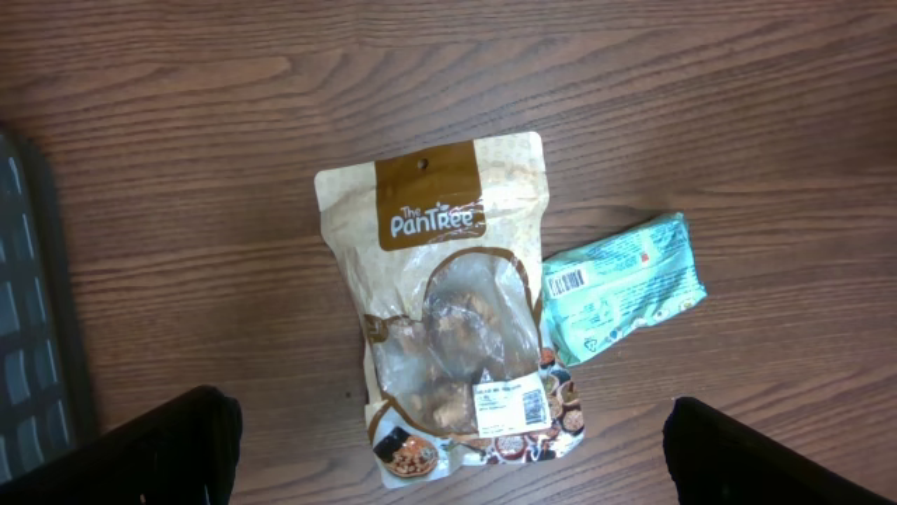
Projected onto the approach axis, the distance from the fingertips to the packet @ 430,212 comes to 0.201 m.
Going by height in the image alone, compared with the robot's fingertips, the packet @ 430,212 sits higher.
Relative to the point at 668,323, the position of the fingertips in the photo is lower.
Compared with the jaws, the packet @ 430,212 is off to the left.
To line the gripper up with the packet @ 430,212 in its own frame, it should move 0.012 m left and 0.032 m down.
